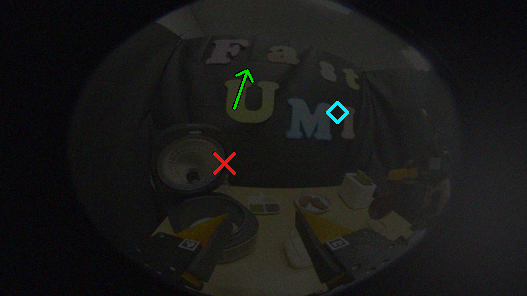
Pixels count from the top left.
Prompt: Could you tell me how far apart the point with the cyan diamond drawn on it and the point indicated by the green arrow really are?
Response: 0.785 meters.

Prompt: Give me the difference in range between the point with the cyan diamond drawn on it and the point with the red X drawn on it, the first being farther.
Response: 0.487 meters.

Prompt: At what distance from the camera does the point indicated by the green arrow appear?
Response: 0.739 meters.

